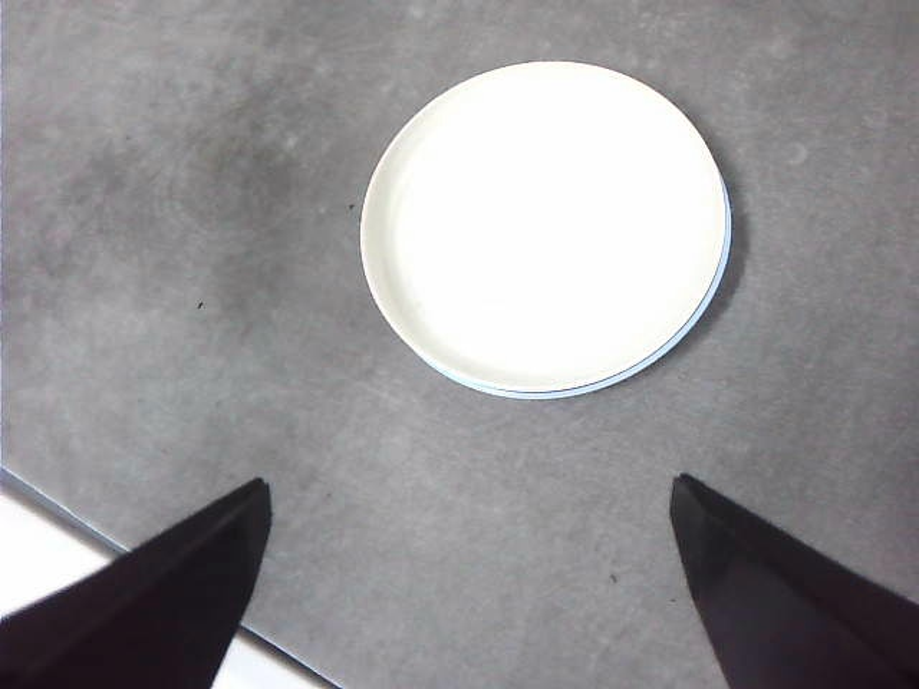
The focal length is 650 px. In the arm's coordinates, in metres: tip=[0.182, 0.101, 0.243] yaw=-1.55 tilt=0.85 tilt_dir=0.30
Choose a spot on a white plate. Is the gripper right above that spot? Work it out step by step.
White plate: at (547, 218)
Spot straight below the gripper: (605, 588)
Gap right in the picture ≈ -0.015 m
Gap up in the picture ≈ 0.208 m
Picture right, in the arm's axes = (cos(yaw), sin(yaw)) = (cos(-1.55), sin(-1.55)) = (0.021, -1.000)
Picture up, in the arm's axes = (-sin(yaw), cos(yaw)) = (1.000, 0.021)
Move = gap right × picture right + gap up × picture up = -0.015 × (0.021, -1.000) + 0.208 × (1.000, 0.021) = (0.208, 0.019) m
New position = tip + move = (0.182, 0.101) + (0.208, 0.019) = (0.390, 0.120) m
Distance to move = √(0.208² + 0.019²) = 0.209 m
Lined up (within 0.02 m)? 0.209 ≥ 0.02, so no
